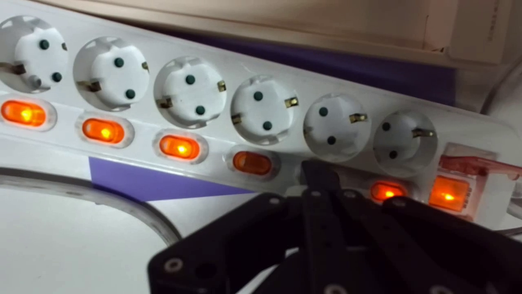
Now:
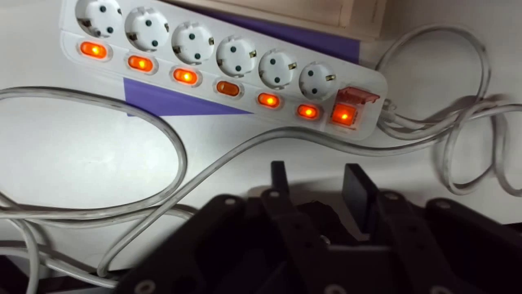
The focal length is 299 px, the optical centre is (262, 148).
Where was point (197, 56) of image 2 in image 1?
[200, 111]
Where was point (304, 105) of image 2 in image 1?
[382, 183]
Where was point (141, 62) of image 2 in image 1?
[104, 128]
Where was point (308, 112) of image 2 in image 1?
[389, 193]
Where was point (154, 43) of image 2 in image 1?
[129, 94]
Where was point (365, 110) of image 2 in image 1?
[487, 185]
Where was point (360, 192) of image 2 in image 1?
on the gripper
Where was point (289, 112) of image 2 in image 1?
hidden
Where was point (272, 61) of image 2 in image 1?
[323, 111]
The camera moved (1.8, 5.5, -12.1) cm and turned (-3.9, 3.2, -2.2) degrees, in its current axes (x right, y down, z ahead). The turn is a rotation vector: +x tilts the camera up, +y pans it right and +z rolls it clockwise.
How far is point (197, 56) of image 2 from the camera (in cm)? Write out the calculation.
In image 1: (200, 111)
Lens distortion: small
With the camera's turn undone = (200, 111) rotated by (3.9, -3.2, 2.2) degrees = (183, 87)
Disparity in y = 87 − 56 = 31 px
Pixels from centre = 87 − 148 = -61 px
Depth = (focal length × move down − pixels from centre × move ahead) ÷ disparity = (299 × 5.5 − (-61) × (-12.1)) ÷ 31 = (1644.5 − 738.1) ÷ 31 = 906.4 ÷ 31 = 29.2 cm
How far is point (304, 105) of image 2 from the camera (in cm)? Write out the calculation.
In image 1: (382, 183)
Lens distortion: small
With the camera's turn undone = (382, 183) rotated by (3.9, -3.2, 2.2) degrees = (361, 166)
Disparity in y = 166 − 105 = 61 px
Pixels from centre = 166 − 148 = 18 px
Depth = (focal length × move down − pixels from centre × move ahead) ÷ disparity = (299 × 5.5 − 18 × (-12.1)) ÷ 61 = (1644.5 − (-217.8)) ÷ 61 = 1862.3 ÷ 61 = 30.5 cm
